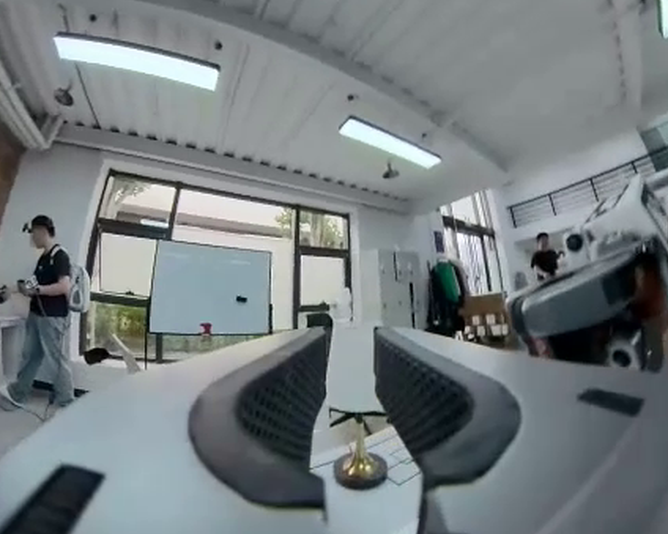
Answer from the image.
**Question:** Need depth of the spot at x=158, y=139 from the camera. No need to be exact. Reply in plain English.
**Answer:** Close to 2.2 meters.

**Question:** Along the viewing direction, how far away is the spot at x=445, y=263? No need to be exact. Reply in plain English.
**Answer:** The camera is 4.2 meters from the spot at x=445, y=263.

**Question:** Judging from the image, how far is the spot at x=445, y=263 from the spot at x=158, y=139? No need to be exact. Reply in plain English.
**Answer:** Best guess: 4.8 meters.

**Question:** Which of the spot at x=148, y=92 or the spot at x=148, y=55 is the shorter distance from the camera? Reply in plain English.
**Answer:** Going with the spot at x=148, y=55.

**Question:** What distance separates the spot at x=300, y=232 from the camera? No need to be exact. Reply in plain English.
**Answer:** It's 3.6 meters away.

